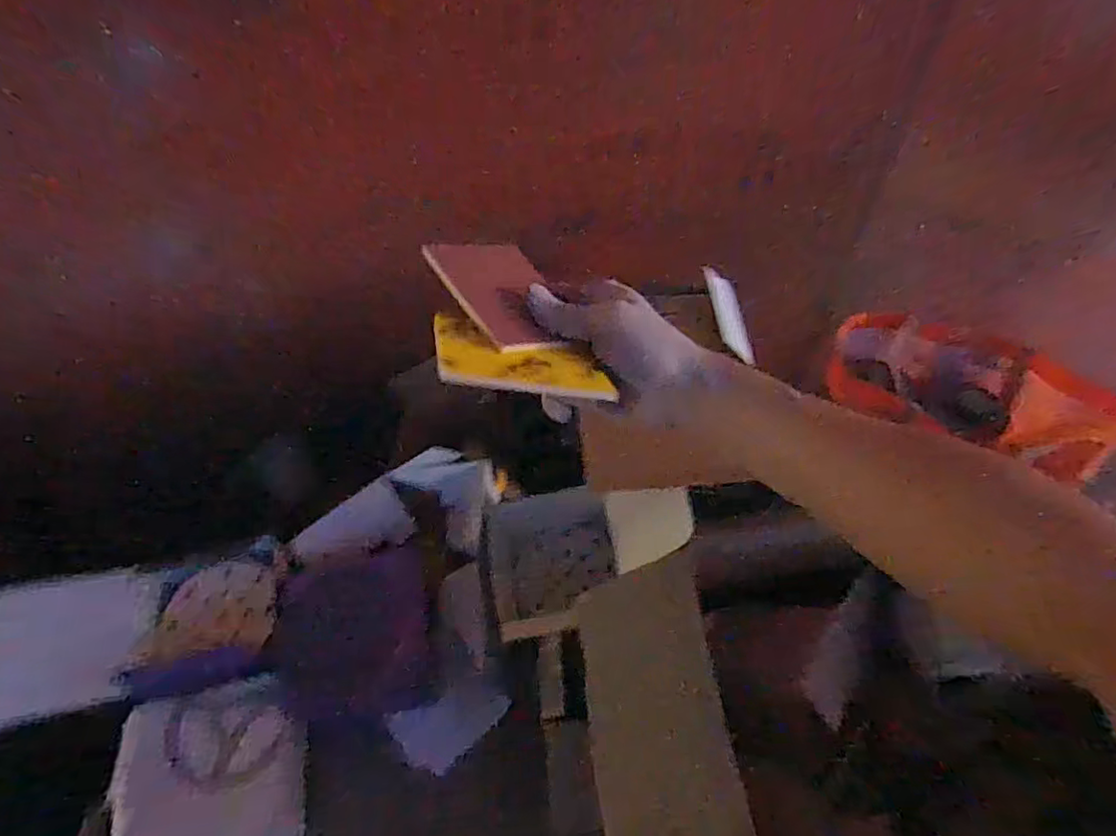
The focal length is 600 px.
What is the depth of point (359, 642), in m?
0.77
